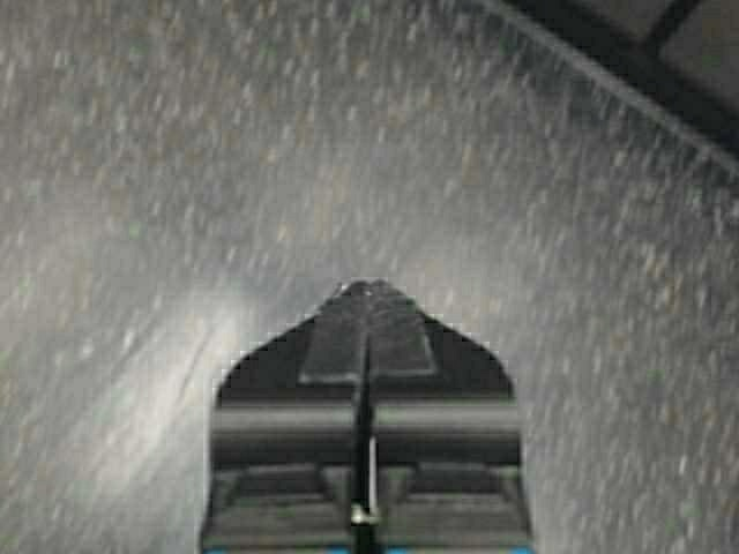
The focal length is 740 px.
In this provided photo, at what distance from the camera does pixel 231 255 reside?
112.5 centimetres

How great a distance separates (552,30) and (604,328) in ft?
1.736

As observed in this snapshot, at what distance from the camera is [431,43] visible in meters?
1.310

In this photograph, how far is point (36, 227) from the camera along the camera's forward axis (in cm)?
108.1

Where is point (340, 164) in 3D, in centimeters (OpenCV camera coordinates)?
(-10.1, -15.3, 120.6)

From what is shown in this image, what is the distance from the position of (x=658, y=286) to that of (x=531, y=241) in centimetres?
23.3

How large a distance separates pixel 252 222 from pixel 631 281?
2.069 ft

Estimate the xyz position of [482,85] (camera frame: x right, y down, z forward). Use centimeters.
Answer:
(14.0, -30.5, 130.6)

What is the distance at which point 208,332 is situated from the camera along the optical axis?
42.63 inches

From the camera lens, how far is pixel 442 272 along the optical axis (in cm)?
118.5

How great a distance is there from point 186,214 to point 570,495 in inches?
28.39

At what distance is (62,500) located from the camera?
0.980 meters

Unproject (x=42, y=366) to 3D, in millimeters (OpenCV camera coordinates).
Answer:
(-498, 149, 1025)

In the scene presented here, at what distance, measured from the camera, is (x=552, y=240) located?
48.91 inches

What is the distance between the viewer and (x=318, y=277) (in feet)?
3.747

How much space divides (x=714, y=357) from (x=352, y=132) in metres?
0.708

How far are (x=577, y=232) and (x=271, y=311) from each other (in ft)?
1.728

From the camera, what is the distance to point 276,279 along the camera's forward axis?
1127mm
